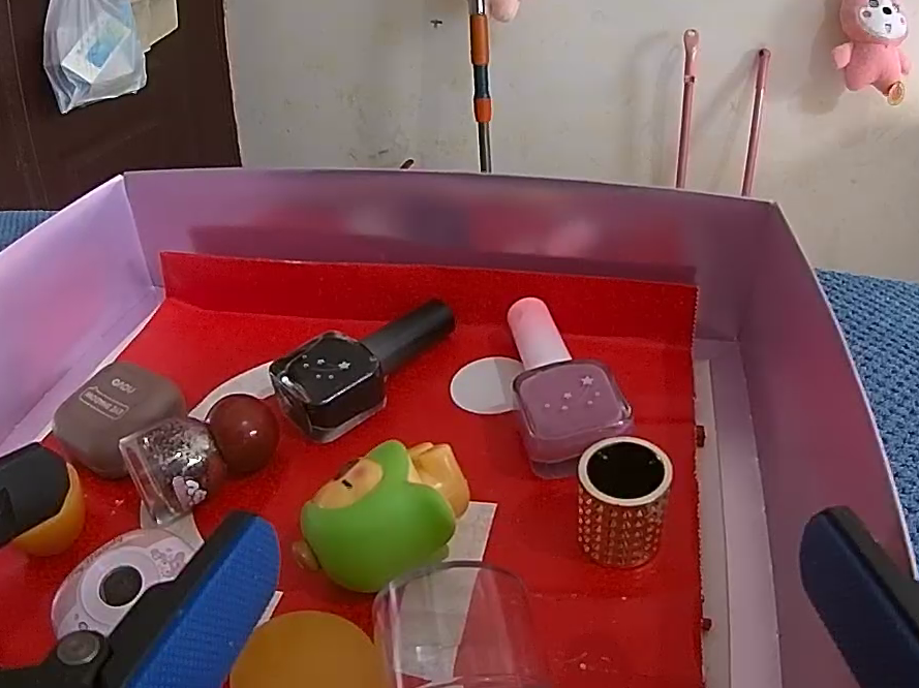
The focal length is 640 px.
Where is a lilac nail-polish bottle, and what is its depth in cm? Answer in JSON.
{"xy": [573, 406], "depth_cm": 20.3}
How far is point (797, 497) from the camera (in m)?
0.163
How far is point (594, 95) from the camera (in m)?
1.253
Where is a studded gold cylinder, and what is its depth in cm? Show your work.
Location: (624, 471)
Opposite edges: (578, 502), (667, 502)
Size in pixels = 667 − 578 = 89 px
True size ≈ 2.3 cm
Distance = focal length × true size / size in pixels = 640 × 2.3 / 89 = 16.5 cm
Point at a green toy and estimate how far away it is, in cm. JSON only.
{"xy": [377, 522], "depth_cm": 15.0}
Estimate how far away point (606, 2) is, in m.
1.138
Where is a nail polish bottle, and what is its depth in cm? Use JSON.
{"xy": [331, 382], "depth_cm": 21.3}
